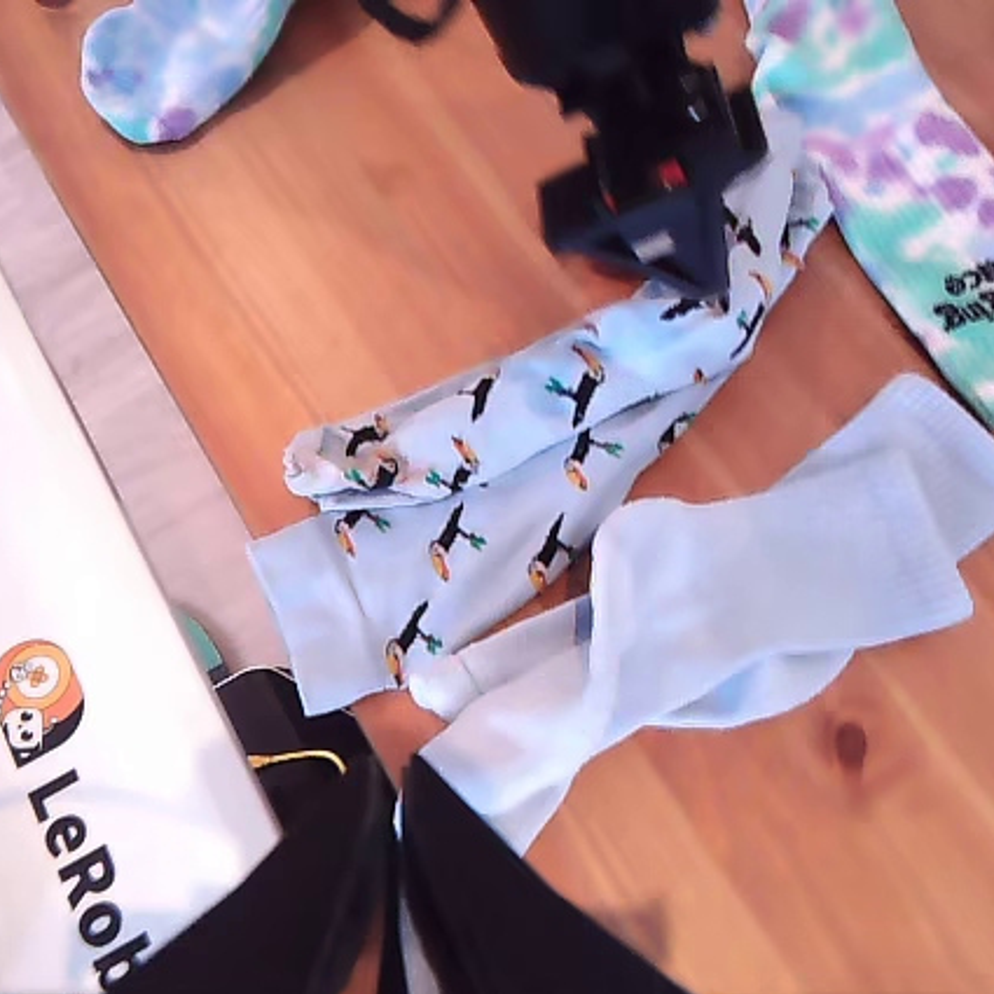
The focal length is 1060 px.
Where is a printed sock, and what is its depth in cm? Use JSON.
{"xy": [162, 59], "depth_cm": 52.3}
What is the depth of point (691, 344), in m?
0.402
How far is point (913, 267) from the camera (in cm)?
43.7
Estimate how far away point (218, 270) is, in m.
0.497
